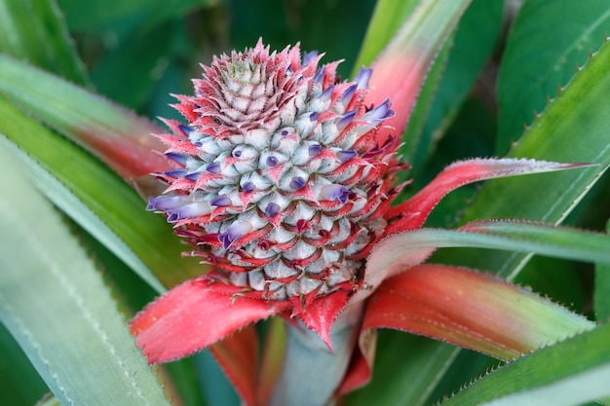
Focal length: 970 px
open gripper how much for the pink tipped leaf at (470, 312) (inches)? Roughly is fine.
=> Best guess: 1 in.
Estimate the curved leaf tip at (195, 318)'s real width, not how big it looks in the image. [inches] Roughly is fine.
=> Maybe 1 in.
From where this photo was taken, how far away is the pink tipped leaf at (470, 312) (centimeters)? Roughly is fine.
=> About 35 cm from the camera.
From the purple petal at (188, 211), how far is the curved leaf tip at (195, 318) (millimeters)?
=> Around 42 mm.
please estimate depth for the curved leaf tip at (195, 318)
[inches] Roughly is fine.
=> Estimated at 14 in.
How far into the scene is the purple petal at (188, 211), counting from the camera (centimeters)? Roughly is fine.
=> It's about 34 cm away.
